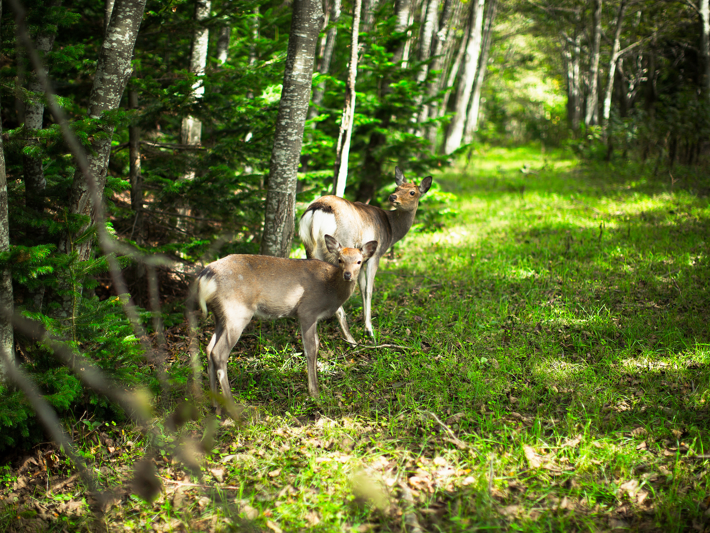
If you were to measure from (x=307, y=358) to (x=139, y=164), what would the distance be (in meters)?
3.70

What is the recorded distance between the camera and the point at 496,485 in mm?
3269

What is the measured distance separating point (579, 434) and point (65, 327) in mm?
4291

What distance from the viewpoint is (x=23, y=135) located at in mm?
3928

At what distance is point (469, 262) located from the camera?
7612 millimetres

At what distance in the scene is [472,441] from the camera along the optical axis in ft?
12.1

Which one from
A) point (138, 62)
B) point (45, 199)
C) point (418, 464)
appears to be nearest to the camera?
point (418, 464)

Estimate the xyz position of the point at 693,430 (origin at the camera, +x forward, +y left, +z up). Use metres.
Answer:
(3.60, -2.68, -1.30)

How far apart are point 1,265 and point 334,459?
284 cm

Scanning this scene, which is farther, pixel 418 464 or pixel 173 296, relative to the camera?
pixel 173 296

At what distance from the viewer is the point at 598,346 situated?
16.1 ft

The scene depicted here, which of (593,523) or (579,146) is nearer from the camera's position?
(593,523)

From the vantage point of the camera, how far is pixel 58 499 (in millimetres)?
3602

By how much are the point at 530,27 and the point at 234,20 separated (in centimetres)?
2717

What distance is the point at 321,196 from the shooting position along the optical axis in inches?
236

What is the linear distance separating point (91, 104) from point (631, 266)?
277 inches

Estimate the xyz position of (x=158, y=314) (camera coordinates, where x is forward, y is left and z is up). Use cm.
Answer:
(431, 178, -43)

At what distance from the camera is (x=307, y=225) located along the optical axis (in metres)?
5.58

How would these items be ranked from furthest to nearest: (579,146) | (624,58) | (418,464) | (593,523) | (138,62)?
(624,58)
(579,146)
(138,62)
(418,464)
(593,523)

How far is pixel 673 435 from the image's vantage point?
11.9 feet

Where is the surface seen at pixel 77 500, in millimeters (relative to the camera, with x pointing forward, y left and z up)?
(3577, 2081, -1754)

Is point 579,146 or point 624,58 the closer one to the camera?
point 579,146

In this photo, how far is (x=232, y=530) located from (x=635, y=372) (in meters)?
3.82
